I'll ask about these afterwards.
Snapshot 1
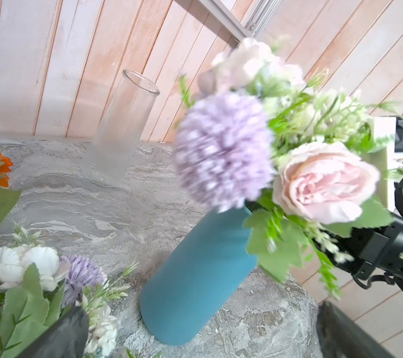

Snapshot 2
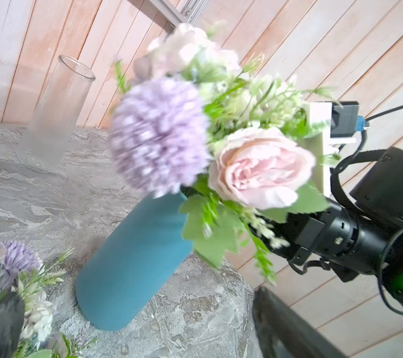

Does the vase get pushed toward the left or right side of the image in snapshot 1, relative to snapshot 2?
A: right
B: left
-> A
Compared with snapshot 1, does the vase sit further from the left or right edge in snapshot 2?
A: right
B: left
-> A
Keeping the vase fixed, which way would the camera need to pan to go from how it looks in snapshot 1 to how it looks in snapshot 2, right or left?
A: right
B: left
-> A
